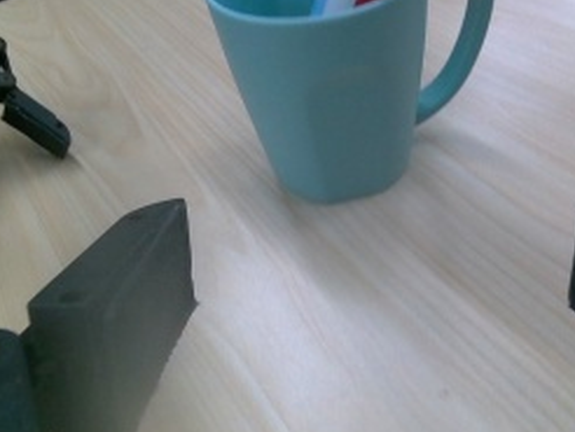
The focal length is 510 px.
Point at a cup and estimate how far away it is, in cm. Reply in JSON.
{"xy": [328, 71], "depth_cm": 18.2}
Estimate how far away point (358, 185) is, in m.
0.237
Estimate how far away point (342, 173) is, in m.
0.229
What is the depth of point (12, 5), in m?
0.449
